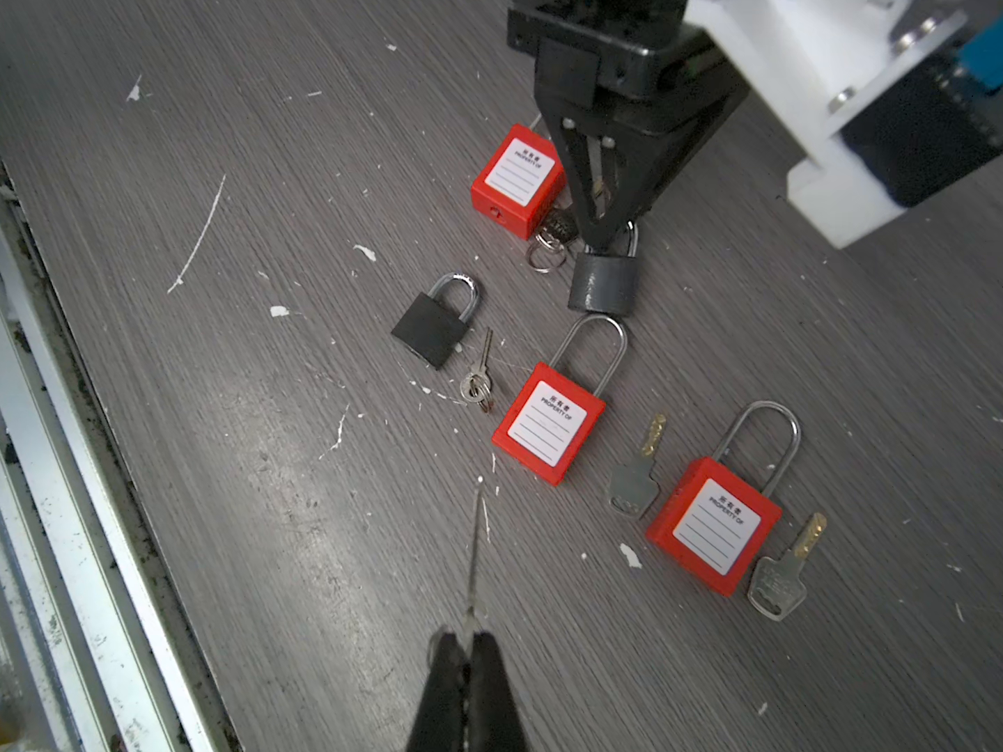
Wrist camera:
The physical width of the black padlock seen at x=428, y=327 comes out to 0.032 m.
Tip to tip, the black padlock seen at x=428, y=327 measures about 0.054 m.
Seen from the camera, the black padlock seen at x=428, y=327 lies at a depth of 0.253 m.
